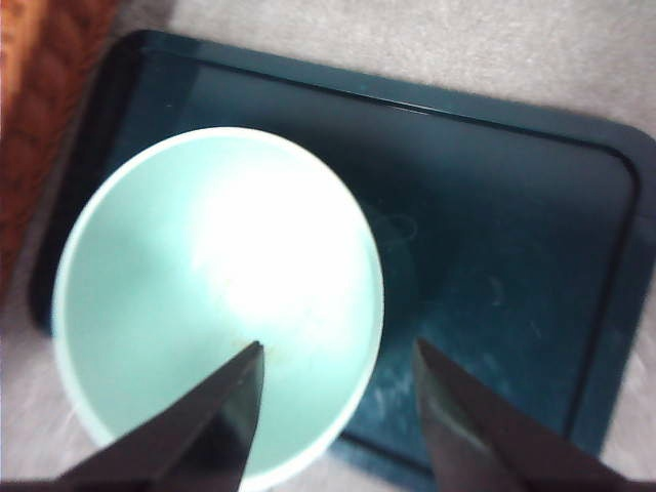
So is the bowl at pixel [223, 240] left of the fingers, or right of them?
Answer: left
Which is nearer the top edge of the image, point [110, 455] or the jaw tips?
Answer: the jaw tips
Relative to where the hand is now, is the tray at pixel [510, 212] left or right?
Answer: right
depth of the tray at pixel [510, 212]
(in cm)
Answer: about 18.9 cm
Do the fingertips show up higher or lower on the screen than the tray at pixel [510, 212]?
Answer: lower
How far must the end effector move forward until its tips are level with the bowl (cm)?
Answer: about 9.3 cm
